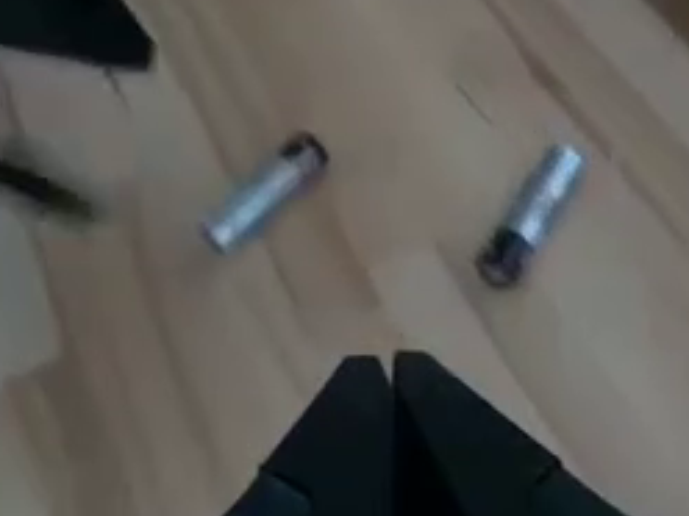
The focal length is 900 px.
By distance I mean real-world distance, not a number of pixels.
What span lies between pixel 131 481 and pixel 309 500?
0.203 meters

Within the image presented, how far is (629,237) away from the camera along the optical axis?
28.7 cm

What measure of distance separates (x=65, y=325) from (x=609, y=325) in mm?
167

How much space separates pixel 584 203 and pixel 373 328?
0.261ft

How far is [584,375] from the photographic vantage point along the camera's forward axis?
266mm

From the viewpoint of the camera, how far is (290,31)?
13.20 inches

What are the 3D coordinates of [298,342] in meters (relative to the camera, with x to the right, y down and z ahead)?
(-0.014, 0.026, 0.276)

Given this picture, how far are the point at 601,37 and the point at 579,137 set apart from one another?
0.148 feet

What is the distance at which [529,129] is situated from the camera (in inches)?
12.15

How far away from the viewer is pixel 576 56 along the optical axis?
32.2cm

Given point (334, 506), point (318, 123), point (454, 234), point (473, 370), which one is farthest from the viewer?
point (318, 123)

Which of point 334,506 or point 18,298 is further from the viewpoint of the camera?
point 18,298

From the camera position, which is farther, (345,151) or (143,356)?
(345,151)

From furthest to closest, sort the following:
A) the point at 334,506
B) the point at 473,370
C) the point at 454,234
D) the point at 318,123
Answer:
the point at 318,123 → the point at 454,234 → the point at 473,370 → the point at 334,506

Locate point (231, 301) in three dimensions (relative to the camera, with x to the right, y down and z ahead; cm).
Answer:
(-3.6, 1.3, 28.4)

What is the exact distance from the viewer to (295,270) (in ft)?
0.944

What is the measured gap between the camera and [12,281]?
29.1 cm

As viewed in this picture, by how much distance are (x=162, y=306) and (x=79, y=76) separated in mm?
104

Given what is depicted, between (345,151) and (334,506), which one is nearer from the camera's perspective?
(334,506)

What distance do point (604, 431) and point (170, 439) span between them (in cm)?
12.3

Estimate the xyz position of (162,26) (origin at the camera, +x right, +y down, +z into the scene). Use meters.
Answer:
(-0.070, -0.089, 0.341)

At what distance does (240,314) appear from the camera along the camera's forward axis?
0.923 feet

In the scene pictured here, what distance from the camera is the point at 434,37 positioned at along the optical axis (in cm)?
33.0
